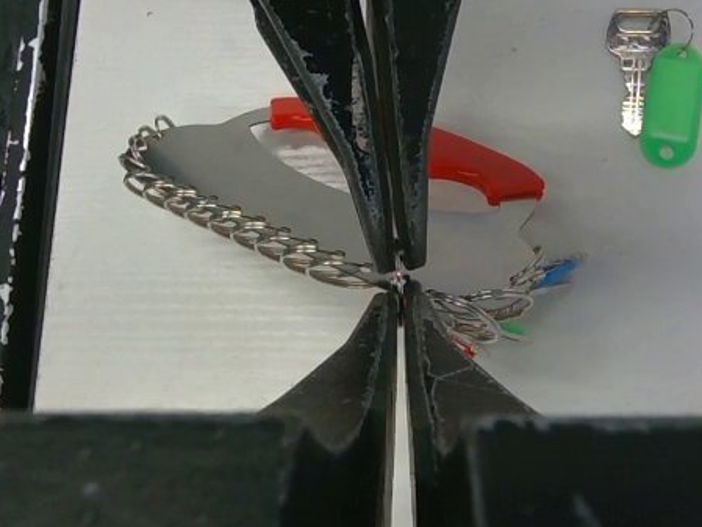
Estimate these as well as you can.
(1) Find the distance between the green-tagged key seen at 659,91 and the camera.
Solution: 223 mm.
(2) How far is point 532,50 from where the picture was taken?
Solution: 238 mm.
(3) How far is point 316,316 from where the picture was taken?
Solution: 242 mm.
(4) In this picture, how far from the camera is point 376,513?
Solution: 55 mm.
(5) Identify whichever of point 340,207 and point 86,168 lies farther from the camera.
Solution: Point 86,168.
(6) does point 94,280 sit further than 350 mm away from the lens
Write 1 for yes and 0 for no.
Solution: 0
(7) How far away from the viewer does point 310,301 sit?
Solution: 243 mm.
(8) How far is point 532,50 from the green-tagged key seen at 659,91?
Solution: 52 mm.
